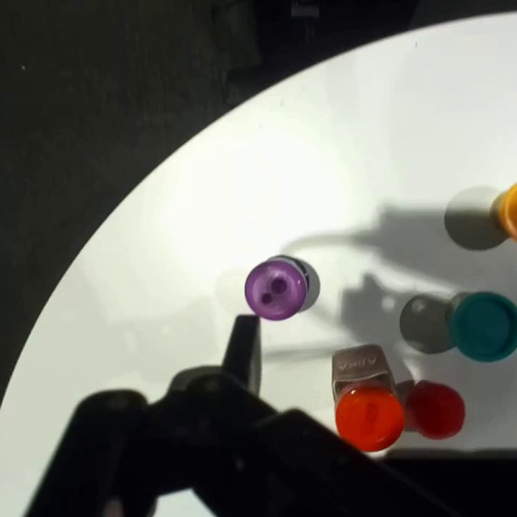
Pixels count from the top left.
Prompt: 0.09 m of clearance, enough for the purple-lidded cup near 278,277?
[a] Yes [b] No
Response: a

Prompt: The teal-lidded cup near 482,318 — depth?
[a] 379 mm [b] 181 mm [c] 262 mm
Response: a

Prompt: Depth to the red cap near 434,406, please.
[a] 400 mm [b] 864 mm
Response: a

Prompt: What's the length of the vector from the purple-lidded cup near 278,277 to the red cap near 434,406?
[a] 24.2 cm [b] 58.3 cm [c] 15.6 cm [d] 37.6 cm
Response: c

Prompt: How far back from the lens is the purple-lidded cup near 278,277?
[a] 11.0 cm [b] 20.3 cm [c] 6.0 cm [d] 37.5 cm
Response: d

